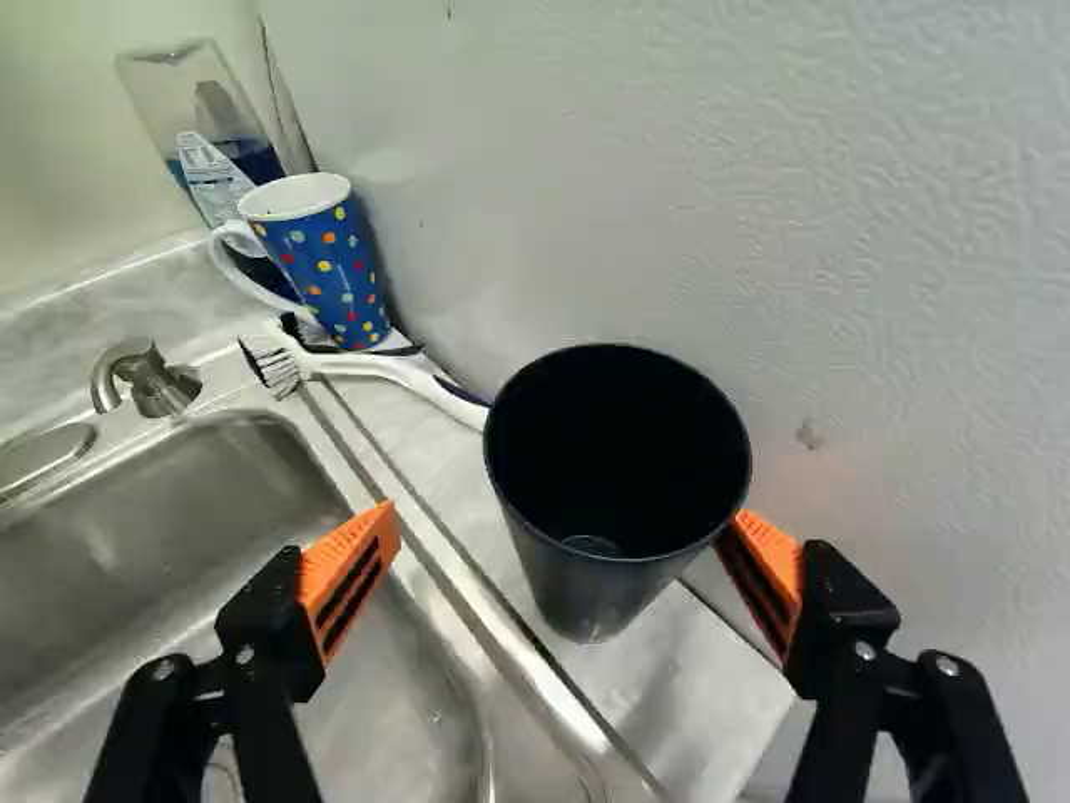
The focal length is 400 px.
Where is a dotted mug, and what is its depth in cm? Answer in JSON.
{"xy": [303, 221], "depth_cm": 30.3}
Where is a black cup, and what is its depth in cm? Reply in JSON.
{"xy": [619, 452], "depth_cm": 19.2}
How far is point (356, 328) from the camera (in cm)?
39.3
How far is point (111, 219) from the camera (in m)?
0.352
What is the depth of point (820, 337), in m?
0.119
